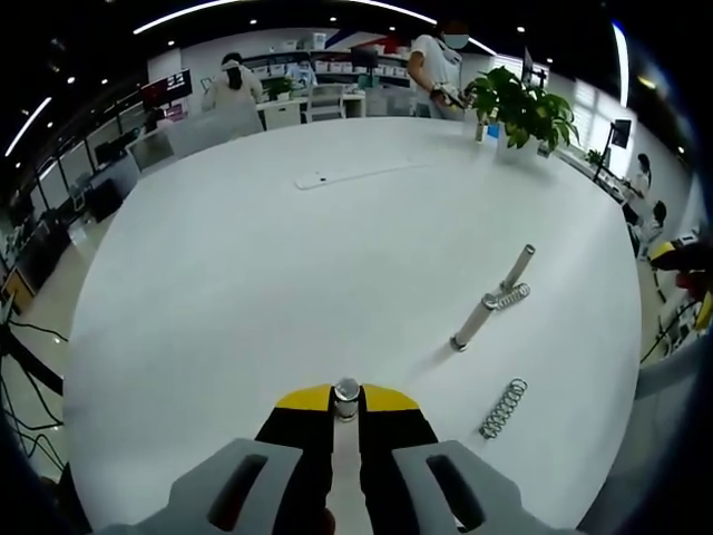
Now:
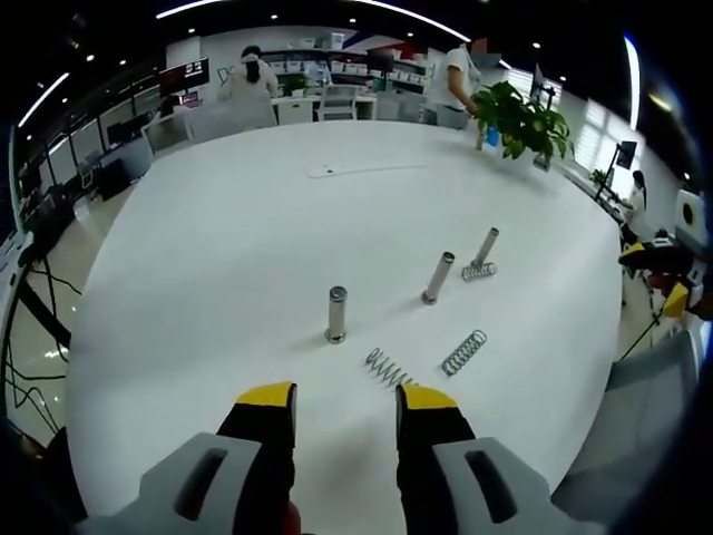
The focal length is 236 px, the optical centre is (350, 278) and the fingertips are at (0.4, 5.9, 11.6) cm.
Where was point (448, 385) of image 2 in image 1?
[485, 450]
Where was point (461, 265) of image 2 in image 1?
[491, 293]
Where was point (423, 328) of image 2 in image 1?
[457, 381]
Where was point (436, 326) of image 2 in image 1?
[470, 376]
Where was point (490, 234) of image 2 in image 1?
[524, 253]
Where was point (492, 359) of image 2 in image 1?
[533, 408]
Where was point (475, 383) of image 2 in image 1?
[515, 442]
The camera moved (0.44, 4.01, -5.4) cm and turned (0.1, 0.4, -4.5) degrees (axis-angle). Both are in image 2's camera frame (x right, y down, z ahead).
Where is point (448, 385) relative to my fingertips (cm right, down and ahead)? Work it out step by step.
Same point in image 1: (485, 450)
Lens distortion: too large to triangulate
Estimated depth ≈ 16.8 cm
Right of the camera ≈ 8.1 cm
Down from the camera ≈ 8.8 cm
Offset = (right, down, depth) - fingertips = (8.1, 8.8, 16.8) - (0.4, 5.9, 11.6) = (7.7, 2.9, 5.2) cm
Would closing now pinch that exact spot? no
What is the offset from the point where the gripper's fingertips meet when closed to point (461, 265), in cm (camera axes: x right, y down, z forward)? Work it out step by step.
Same point in image 1: (491, 293)
Lens distortion: too large to triangulate
Estimated depth ≈ 26.8 cm
Right of the camera ≈ 13.7 cm
Down from the camera ≈ -1.6 cm
Offset = (right, down, depth) - fingertips = (13.7, -1.6, 26.8) - (0.4, 5.9, 11.6) = (13.3, -7.5, 15.2) cm
Would closing now pinch that exact spot? no
